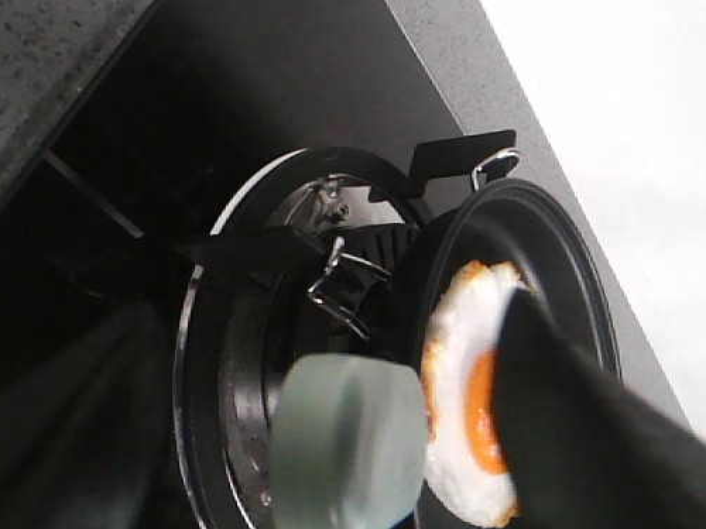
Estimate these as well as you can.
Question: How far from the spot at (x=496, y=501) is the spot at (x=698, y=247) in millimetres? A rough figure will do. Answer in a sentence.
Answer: Measured in 3D, the distance from the spot at (x=698, y=247) to the spot at (x=496, y=501) is 414 mm.

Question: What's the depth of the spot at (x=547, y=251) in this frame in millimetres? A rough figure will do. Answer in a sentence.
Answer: The estimated depth of the spot at (x=547, y=251) from the camera is 283 mm.

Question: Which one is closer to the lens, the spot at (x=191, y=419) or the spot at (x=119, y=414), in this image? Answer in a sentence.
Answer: Of the spot at (x=119, y=414) and the spot at (x=191, y=419), the one nearer the lens is the spot at (x=119, y=414).

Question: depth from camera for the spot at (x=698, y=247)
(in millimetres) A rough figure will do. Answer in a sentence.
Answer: Along the camera's viewing axis, the spot at (x=698, y=247) is 572 mm out.

